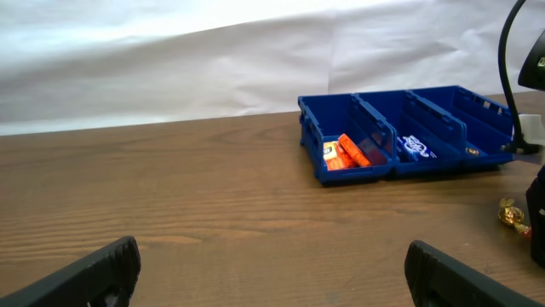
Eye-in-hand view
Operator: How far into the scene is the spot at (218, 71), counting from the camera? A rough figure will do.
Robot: Maybe 566 millimetres.
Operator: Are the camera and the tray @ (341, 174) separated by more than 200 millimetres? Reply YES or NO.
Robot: YES.
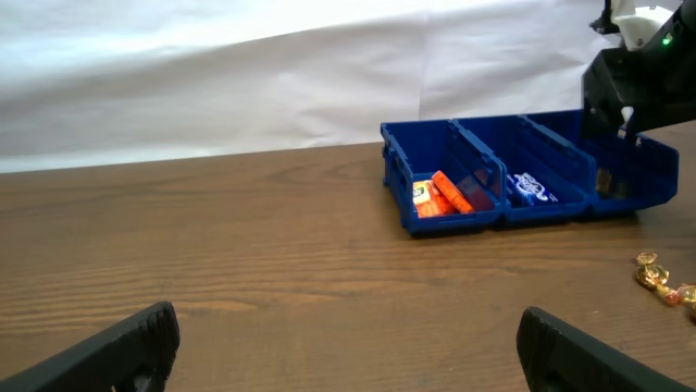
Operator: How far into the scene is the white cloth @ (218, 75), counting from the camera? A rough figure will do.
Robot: Maybe 544 millimetres.
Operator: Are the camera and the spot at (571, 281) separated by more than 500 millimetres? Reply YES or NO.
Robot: NO.
